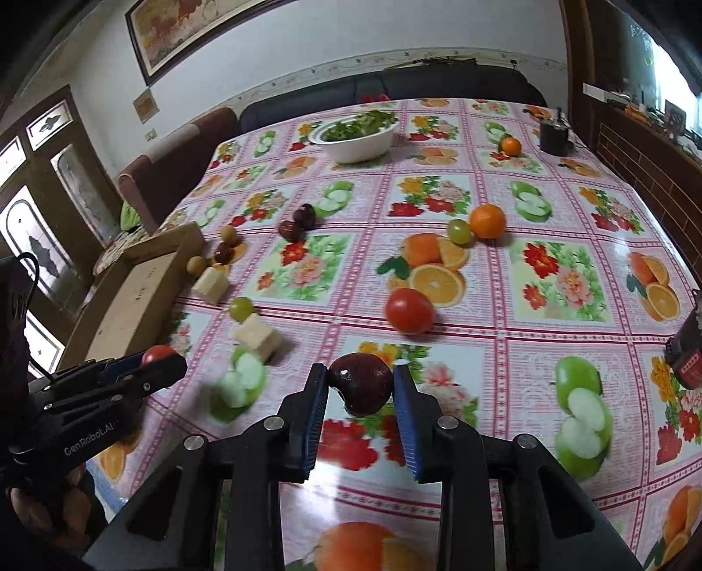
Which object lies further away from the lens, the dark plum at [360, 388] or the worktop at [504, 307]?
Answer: Farther: the worktop
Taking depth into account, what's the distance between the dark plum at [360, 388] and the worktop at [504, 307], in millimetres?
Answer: Approximately 136 mm.
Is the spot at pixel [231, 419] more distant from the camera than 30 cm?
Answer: no
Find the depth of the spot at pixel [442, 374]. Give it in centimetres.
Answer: Its depth is about 16.4 cm.
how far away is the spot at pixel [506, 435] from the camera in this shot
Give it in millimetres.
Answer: 126 mm, roughly.
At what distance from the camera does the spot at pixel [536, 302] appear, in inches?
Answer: Looks like 7.1 in.
